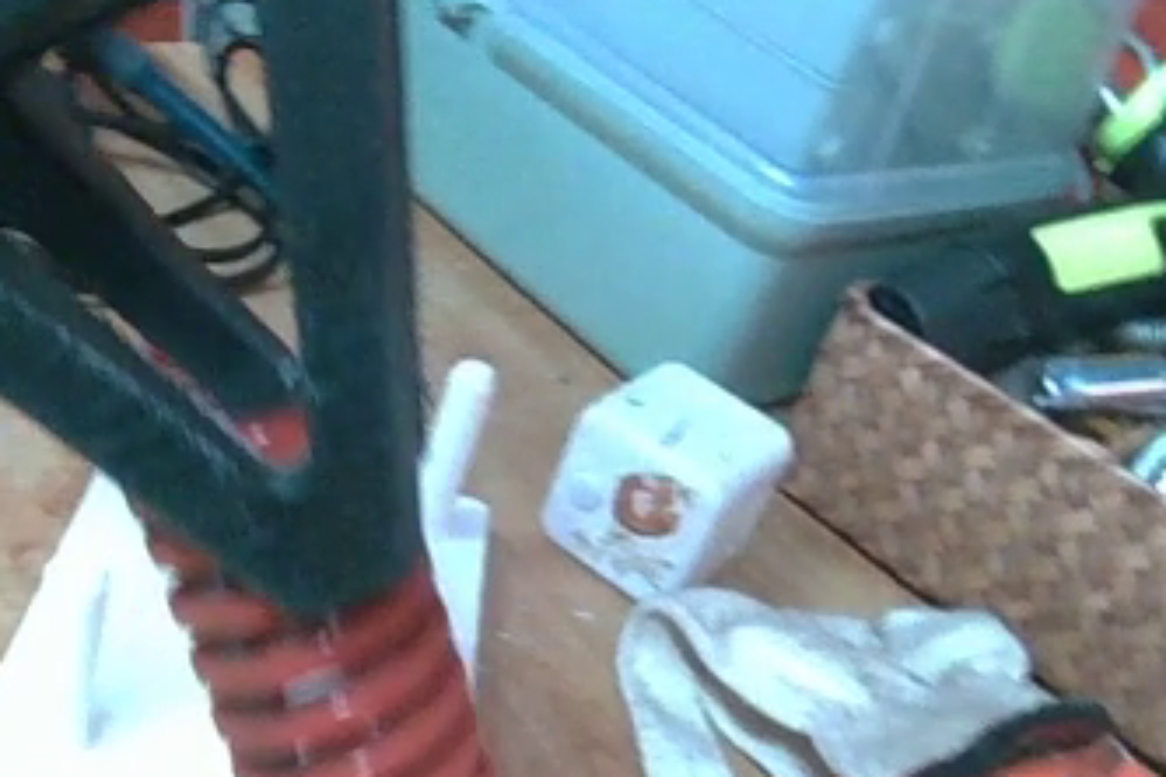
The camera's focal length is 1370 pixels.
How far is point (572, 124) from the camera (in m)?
0.536
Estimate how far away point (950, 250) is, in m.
0.493
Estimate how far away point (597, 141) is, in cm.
52.8
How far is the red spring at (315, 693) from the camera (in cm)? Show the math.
True span ≈ 2.7 cm
Endpoints: (222, 729), (448, 644)
Span in the image = √((448 - 222)² + (729 - 644)²) = 241 px
Depth = focal length × true span / span in the image = 1370 × 2.7 / 241 = 15.3 cm
